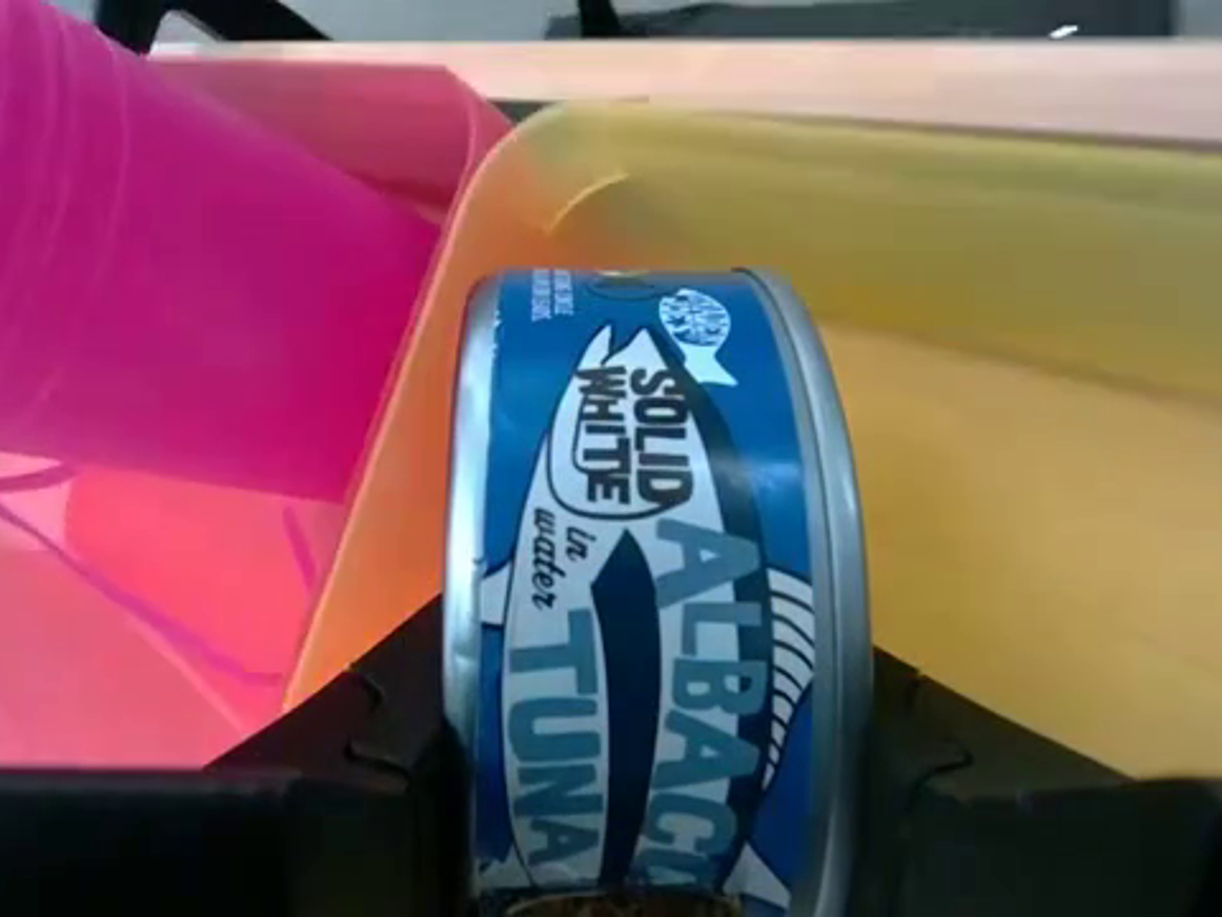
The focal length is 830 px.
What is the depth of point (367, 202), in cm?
18.6
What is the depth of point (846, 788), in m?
0.07
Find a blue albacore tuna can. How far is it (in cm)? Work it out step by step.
Pixel: (660, 661)
Opposite edges: (446, 592), (864, 592)
Size in the image = 864 - 446 = 418 px
Actual size ≈ 3.4 cm
Depth = focal length × actual size / size in the image = 830 × 3.4 / 418 = 6.8 cm
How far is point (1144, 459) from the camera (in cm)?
13.4
